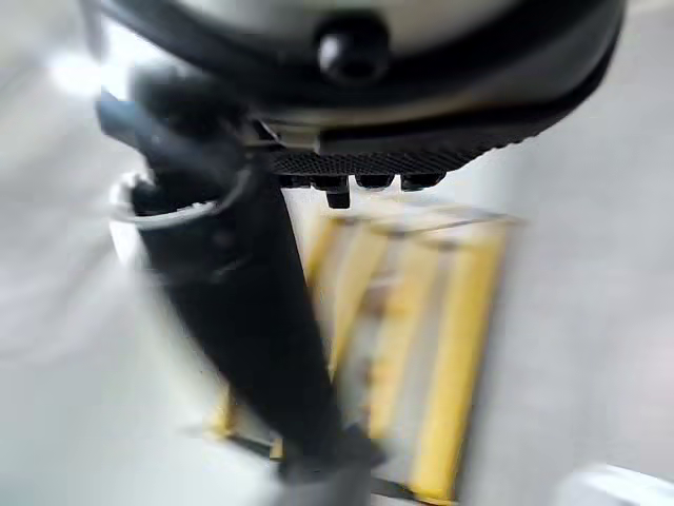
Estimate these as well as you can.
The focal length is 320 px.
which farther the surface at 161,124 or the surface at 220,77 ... The surface at 161,124.
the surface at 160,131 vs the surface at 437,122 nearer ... The surface at 437,122.
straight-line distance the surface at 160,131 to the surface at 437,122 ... 0.081 m.
